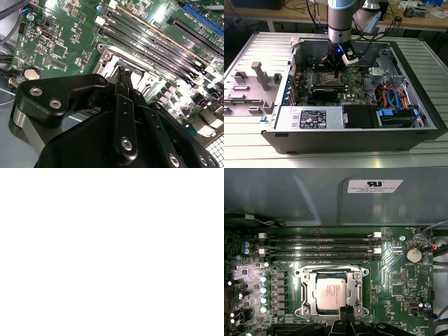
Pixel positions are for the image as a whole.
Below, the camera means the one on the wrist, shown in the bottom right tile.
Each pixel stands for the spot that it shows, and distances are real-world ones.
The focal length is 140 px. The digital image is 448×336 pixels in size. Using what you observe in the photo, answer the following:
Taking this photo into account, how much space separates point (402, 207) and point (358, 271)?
0.098 m

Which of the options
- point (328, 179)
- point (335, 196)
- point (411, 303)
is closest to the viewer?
point (328, 179)

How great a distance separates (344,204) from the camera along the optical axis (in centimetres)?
11.4

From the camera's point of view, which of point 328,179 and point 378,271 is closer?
point 328,179

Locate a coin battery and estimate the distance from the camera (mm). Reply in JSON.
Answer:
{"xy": [414, 254], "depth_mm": 187}

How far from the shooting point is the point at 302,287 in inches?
7.37

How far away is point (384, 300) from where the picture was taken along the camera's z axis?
0.193 meters

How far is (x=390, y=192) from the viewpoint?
9.1 cm

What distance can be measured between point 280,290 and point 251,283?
45mm

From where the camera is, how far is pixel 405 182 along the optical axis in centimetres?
8.0

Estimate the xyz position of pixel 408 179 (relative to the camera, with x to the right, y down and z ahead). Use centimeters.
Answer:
(4.0, -4.1, 7.6)

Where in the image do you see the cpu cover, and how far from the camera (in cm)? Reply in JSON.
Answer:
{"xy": [355, 287], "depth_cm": 18.6}

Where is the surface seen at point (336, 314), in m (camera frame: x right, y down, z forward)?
(0.002, 0.082, 0.188)

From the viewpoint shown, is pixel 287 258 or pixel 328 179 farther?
pixel 287 258

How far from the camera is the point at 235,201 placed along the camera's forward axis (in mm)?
113

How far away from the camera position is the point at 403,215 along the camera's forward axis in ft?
0.478

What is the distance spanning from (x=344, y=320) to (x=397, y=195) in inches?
4.14

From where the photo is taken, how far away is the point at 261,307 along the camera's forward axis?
19.2cm

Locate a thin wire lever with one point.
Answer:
[329, 267]

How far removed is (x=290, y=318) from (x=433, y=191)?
21.0 centimetres
